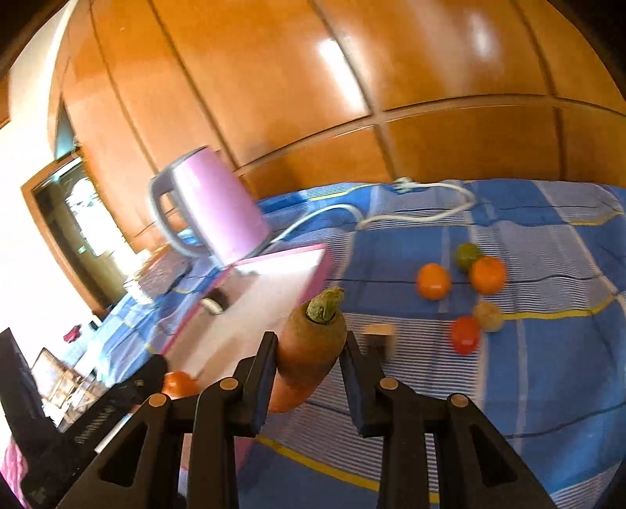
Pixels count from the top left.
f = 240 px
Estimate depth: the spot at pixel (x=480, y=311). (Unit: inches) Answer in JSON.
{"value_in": 6.3}
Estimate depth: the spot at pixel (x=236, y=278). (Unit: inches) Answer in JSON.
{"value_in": 16.0}
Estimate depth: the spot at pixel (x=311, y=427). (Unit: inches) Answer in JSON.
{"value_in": 6.3}
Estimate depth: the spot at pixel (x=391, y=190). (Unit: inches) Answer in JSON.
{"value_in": 17.3}
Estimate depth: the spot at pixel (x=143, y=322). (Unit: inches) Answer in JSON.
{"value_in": 19.3}
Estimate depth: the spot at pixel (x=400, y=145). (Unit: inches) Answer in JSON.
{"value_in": 15.6}
